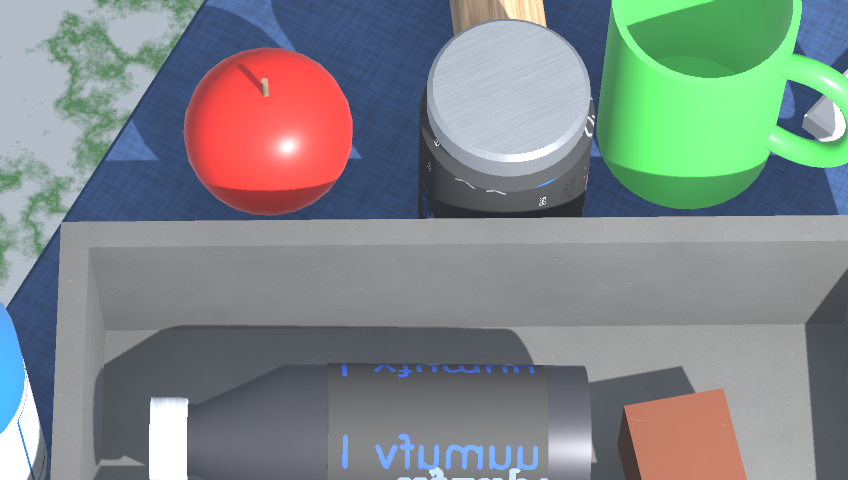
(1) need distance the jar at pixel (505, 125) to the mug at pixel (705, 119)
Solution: 8.3 centimeters
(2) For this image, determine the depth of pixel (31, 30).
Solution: 194.2 centimeters
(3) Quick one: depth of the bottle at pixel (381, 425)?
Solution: 109.0 centimeters
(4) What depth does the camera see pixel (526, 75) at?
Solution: 112.1 centimeters
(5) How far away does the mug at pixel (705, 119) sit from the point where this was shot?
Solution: 114.9 centimeters
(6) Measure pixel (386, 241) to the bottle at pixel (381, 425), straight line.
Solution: 7.2 centimeters
